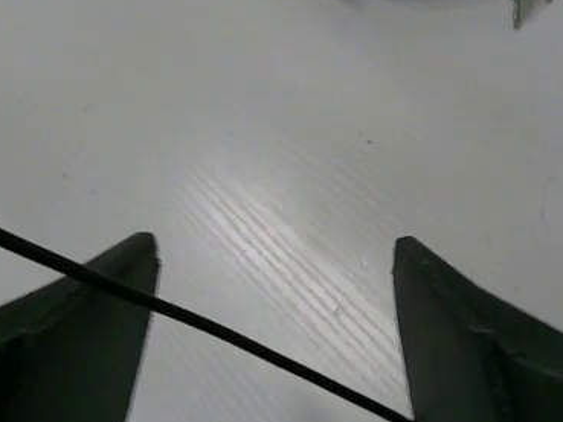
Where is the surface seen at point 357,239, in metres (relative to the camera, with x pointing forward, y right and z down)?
(0.266, 0.034, 0.012)

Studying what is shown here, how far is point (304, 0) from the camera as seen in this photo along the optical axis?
324mm

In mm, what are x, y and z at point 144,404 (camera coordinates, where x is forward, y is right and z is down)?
(264, -59, 83)

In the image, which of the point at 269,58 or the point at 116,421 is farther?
the point at 269,58

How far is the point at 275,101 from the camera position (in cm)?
30.4

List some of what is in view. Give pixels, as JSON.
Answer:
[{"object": "thin black cable", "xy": [237, 340]}]

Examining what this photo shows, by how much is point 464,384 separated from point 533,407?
0.085 feet

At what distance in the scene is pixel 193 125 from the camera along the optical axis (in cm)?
31.2

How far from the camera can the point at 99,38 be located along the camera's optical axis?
1.159ft

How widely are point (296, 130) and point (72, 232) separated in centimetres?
12.5

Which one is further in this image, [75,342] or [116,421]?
[116,421]

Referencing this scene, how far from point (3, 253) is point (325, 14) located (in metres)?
0.21

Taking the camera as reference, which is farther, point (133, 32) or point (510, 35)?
point (133, 32)

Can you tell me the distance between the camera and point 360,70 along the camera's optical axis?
298 millimetres

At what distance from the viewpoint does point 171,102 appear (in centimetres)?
32.1

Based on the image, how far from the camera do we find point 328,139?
288mm

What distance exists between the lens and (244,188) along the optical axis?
0.29 m

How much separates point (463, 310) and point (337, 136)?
0.20 meters
